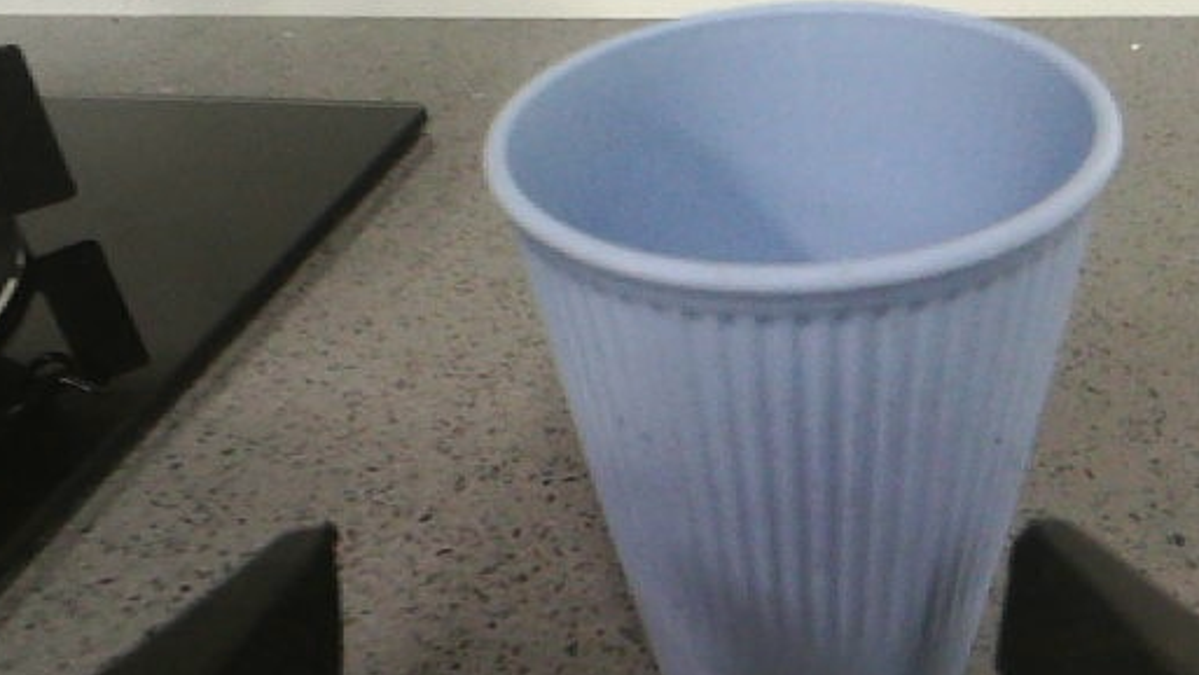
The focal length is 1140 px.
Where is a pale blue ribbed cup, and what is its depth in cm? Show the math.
Pixel: (802, 220)
Opposite edges: (654, 657), (846, 2)
Size in the image = sqrt((846 - 654)^2 + (657 - 2)^2) = 683 px
Real size ≈ 11.2 cm
Depth = focal length * real size / size in the image = 1140 * 11.2 / 683 = 18.7 cm
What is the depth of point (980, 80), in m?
0.174
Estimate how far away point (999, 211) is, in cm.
17.4
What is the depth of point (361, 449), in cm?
26.8
